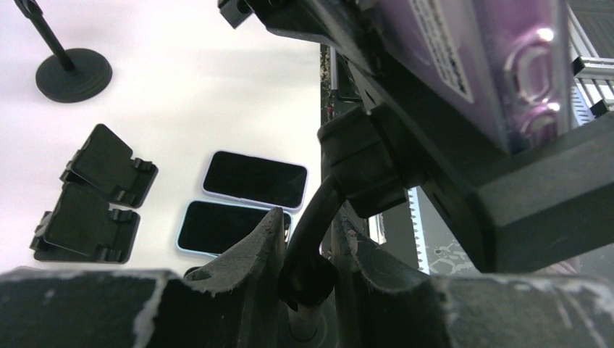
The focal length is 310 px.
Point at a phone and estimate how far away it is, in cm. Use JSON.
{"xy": [263, 181], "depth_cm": 46.1}
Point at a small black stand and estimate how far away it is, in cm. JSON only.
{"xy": [86, 233], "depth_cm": 35.9}
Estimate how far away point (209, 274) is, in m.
0.075
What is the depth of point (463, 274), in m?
0.430
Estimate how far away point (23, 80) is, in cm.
52.1
